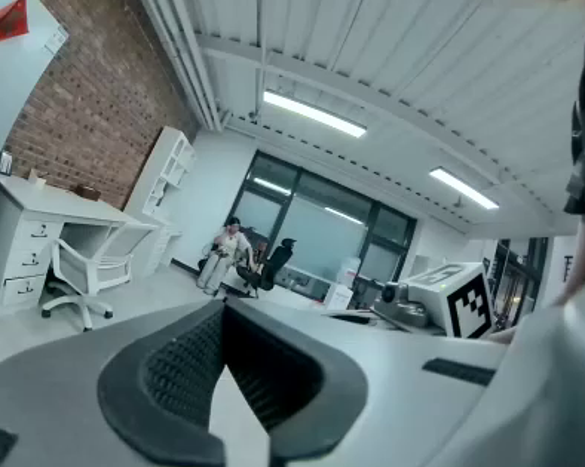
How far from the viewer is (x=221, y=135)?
3721 millimetres

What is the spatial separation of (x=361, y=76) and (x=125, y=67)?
90.16 inches

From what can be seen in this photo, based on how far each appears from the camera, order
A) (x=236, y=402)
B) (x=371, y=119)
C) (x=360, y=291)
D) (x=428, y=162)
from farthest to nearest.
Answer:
(x=360, y=291) → (x=428, y=162) → (x=371, y=119) → (x=236, y=402)

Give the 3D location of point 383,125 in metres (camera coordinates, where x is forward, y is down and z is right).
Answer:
(2.685, -1.315, 1.224)

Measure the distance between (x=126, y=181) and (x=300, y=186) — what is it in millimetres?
3114

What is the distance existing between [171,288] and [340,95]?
9.853ft

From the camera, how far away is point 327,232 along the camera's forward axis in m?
4.444

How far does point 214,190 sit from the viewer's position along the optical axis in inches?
144.38

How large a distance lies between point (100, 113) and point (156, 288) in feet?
6.642

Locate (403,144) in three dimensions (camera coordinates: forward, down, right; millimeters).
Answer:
(2979, -1165, 1592)

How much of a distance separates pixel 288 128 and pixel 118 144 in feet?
9.154

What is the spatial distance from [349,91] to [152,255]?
2.881 m

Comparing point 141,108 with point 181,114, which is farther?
point 181,114

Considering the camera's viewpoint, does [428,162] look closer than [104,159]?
No

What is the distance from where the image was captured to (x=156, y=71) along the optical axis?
1675 mm

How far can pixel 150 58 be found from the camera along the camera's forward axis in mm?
1477

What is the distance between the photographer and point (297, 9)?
1.334 m

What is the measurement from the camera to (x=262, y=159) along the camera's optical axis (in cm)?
417.7

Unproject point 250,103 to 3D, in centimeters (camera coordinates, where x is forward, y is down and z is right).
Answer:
(308.0, -204.2, -57.4)

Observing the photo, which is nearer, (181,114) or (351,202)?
(181,114)

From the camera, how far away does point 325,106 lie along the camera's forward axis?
267.7 cm

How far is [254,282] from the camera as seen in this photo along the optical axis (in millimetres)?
3324

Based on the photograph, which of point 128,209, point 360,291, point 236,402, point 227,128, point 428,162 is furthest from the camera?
point 360,291
